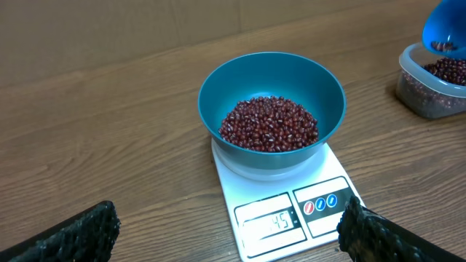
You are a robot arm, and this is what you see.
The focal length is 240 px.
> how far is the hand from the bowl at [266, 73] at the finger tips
About 27.8 cm.
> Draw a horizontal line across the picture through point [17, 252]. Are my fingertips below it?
No.
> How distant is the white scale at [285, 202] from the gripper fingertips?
About 19.8 cm.
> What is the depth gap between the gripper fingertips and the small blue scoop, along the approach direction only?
About 27.4 cm.
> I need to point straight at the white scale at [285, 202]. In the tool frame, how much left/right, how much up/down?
Right: 6.1 cm; down: 12.4 cm.
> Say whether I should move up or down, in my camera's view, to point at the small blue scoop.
Up.
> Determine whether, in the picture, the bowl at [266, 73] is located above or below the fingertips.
Above.
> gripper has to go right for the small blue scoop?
Yes.
